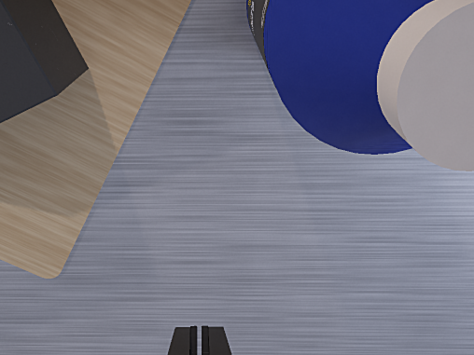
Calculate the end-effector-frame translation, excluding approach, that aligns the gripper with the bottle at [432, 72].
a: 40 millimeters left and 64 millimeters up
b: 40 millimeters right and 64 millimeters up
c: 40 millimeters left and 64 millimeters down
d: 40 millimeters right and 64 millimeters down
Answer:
b
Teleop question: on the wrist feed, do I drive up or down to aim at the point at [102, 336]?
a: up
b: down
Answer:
b
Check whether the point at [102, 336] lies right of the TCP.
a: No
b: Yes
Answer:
a
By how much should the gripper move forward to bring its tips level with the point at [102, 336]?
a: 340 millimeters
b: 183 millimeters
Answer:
b
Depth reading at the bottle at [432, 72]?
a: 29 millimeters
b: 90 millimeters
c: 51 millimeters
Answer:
b
